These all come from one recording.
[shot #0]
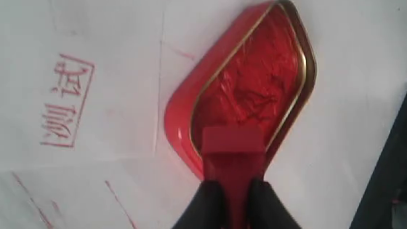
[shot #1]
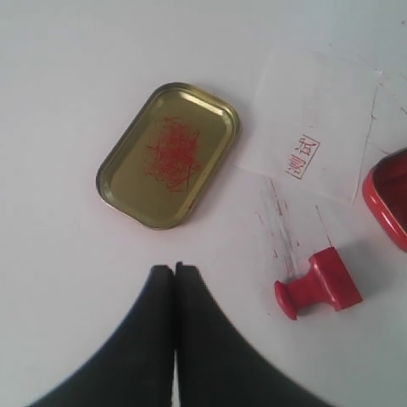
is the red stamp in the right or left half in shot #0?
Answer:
left
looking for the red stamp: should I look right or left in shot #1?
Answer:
right
